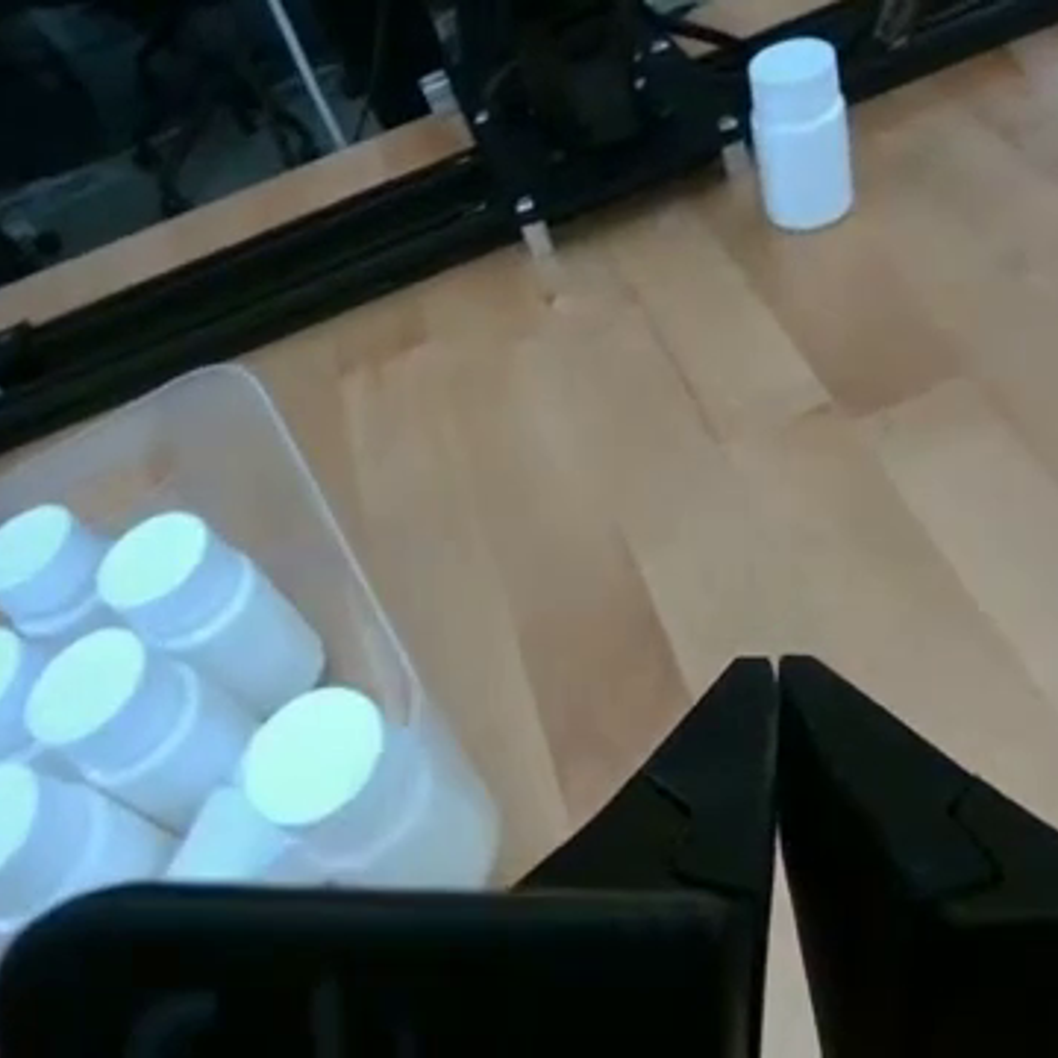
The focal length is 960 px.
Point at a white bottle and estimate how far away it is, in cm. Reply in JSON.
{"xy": [189, 589], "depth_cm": 28.2}
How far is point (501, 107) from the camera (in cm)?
50.6
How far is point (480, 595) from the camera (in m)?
0.343
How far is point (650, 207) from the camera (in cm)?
47.2
